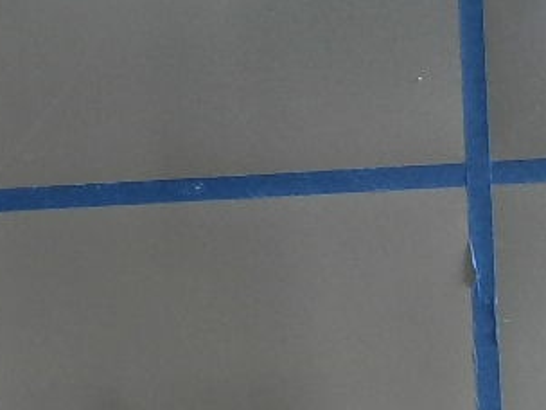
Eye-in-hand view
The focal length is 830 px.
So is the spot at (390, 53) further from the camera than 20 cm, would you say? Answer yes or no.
Yes
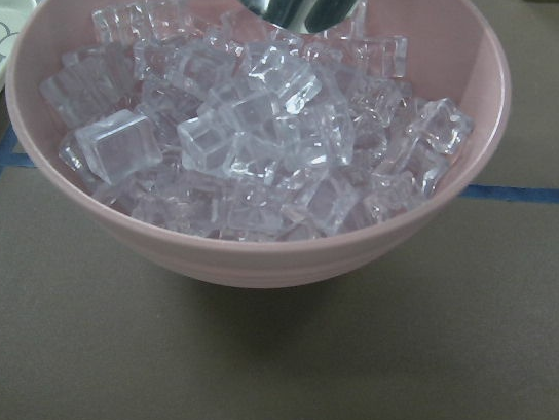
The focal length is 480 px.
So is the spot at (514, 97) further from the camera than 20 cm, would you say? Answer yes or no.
Yes
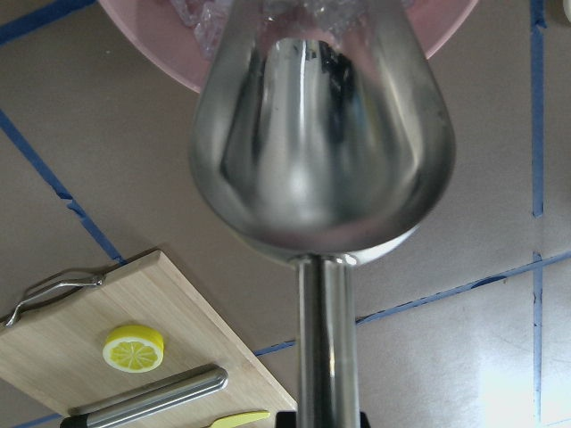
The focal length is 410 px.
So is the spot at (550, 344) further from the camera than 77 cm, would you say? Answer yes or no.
No
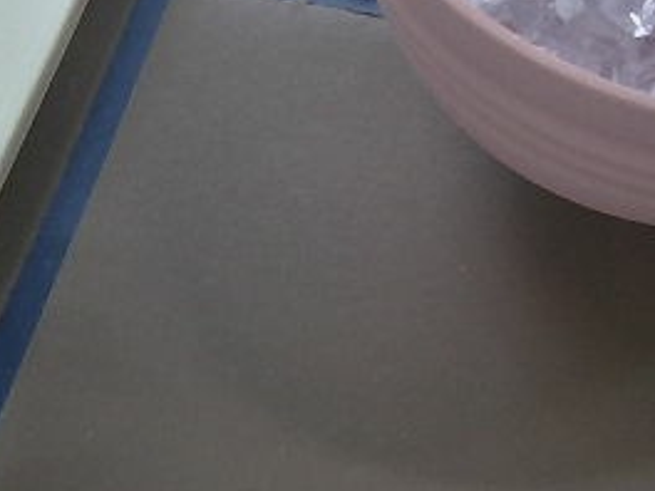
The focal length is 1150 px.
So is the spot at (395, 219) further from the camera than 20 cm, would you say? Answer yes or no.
Yes
